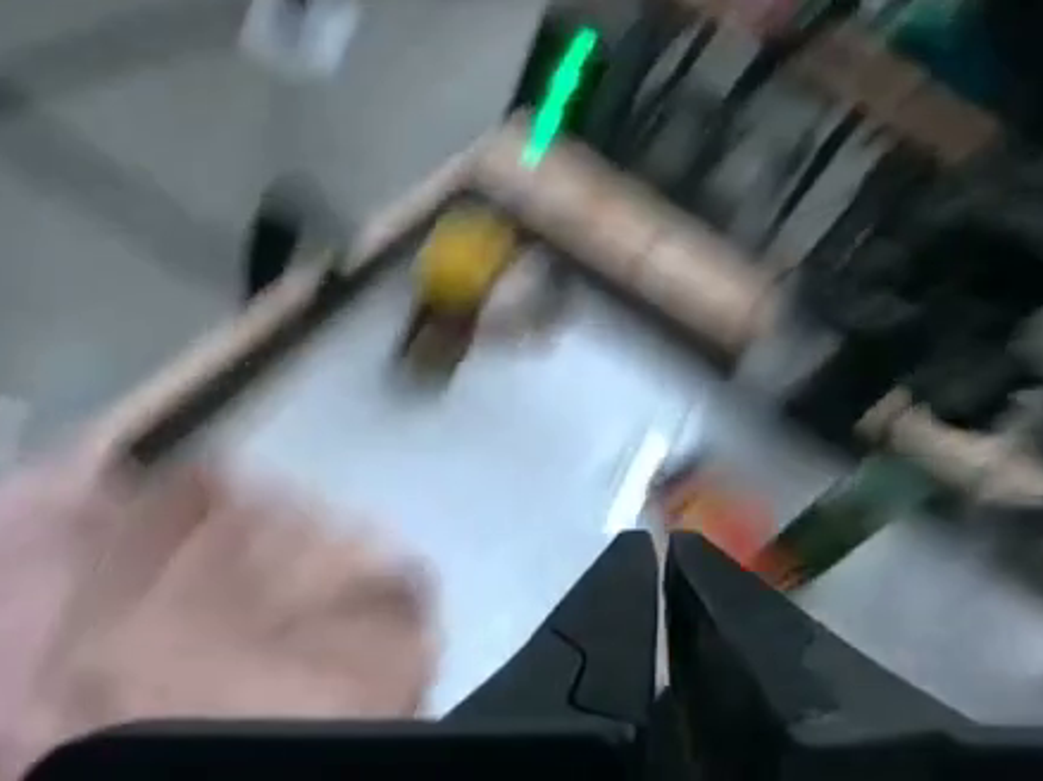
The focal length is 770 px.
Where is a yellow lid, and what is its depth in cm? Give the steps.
Position in the image: (470, 248)
Opposite edges: (429, 238), (496, 279)
Apparent size = sqrt((496 - 429)^2 + (279 - 238)^2) = 79 px
True size ≈ 5.8 cm
Distance from the camera = focal length * true size / apparent size = 770 * 5.8 / 79 = 56.5 cm
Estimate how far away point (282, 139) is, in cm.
203.8
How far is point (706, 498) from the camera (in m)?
0.578
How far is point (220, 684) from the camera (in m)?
0.357
